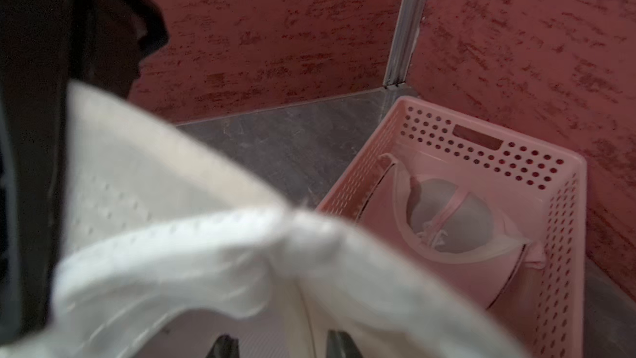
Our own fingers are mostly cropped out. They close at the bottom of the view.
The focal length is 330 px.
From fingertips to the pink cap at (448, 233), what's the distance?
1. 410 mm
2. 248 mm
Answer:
1. 410 mm
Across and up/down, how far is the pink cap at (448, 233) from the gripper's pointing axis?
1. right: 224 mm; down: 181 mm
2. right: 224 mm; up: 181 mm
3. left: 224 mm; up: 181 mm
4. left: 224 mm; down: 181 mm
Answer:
1. right: 224 mm; down: 181 mm
